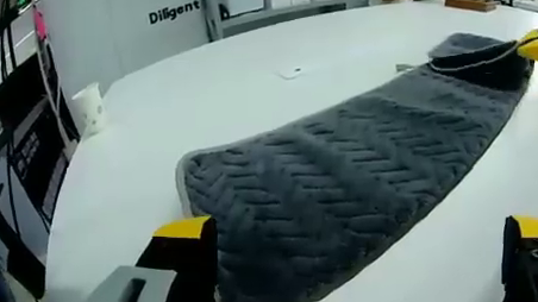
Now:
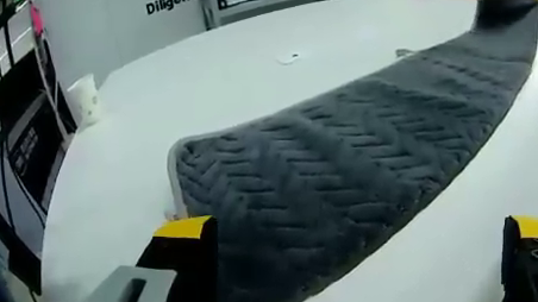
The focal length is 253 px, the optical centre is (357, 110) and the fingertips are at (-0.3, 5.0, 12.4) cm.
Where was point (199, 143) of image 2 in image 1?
[206, 157]
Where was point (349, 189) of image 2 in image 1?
[350, 202]
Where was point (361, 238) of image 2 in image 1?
[361, 248]
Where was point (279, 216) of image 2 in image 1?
[284, 227]
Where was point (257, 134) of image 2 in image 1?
[262, 149]
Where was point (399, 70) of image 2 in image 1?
[399, 86]
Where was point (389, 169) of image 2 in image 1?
[388, 183]
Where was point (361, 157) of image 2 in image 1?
[361, 171]
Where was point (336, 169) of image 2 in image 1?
[338, 183]
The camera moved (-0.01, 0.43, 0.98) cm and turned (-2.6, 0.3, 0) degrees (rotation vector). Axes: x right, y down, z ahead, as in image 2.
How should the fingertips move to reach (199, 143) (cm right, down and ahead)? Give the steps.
In image 1: (206, 157)
Lens distortion: too large to triangulate
Estimated depth ≈ 19.3 cm
Right of the camera ≈ -14.1 cm
Down from the camera ≈ 3.0 cm
Offset = (right, down, depth) − fingertips = (-14.1, 3.0, 19.3) − (-0.3, 5.0, 12.4) = (-13.8, -2.0, 6.9) cm
Between the fingers? no
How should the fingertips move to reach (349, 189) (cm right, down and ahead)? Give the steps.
In image 1: (350, 202)
Lens distortion: small
Without the rotation = (350, 202) rotated by (2.6, -0.3, 0) degrees = (349, 189)
Disparity in x = 349 − 349 = 0 px, too small to triangulate
Estimated depth ≈ 16.4 cm
Right of the camera ≈ -0.5 cm
Down from the camera ≈ 5.3 cm
Offset = (right, down, depth) − fingertips = (-0.5, 5.3, 16.4) − (-0.3, 5.0, 12.4) = (-0.2, 0.3, 4.0) cm
Between the fingers? no
